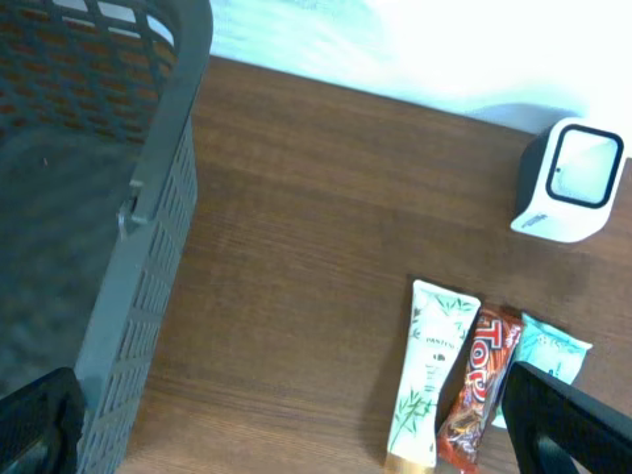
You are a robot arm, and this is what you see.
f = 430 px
(1) Roughly how far is the spot at 304,408 from the spot at 261,423 in the actual scene? [inches]
Solution: 1.9 inches
(2) Could you work out the distance between the spot at 590,21 and the spot at 271,353? [inches]
Solution: 18.1 inches
(3) How far is the spot at 271,353 from where the picture was taken? [inches]
Solution: 18.9 inches
(4) farther from camera: the spot at 590,21 or the spot at 474,184?
Solution: The spot at 474,184
